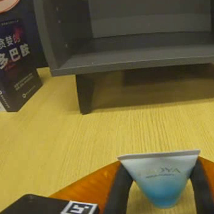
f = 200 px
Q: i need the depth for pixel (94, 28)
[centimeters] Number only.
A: 60.0
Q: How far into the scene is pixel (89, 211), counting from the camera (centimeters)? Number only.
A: 8.0
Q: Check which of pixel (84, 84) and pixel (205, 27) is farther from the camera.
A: pixel (205, 27)
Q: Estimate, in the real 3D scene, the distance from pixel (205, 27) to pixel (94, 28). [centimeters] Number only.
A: 36.4
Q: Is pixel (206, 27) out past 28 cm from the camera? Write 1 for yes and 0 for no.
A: 1
